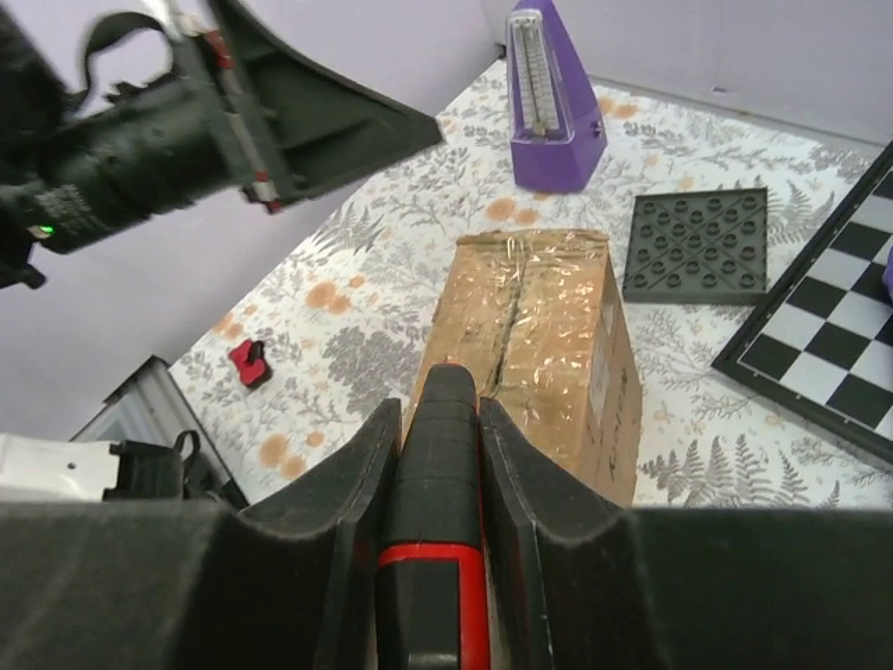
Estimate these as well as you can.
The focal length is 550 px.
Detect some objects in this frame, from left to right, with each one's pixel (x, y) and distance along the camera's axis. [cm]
small red object: [249, 359], 70.0 cm
brown cardboard box: [536, 320], 33.0 cm
purple lamp: [558, 138], 62.9 cm
dark gray square tray: [701, 247], 54.2 cm
black and white checkerboard: [819, 346], 45.0 cm

